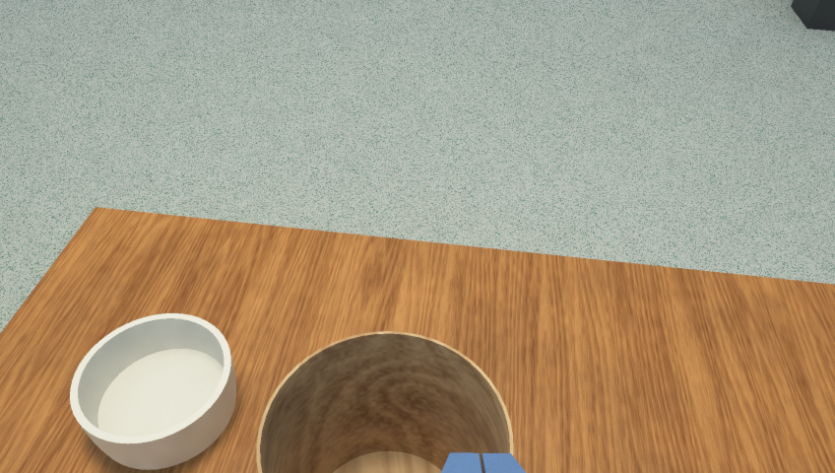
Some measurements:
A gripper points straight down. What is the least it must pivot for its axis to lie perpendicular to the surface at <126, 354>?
about 85 deg
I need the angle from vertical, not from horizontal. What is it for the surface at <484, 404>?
about 1 deg
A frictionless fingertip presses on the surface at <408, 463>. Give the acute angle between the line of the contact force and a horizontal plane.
about 90 deg
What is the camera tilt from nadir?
about 46 deg
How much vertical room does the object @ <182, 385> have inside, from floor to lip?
about 1.0 inches
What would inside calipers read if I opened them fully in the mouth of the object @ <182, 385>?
about 2.7 inches
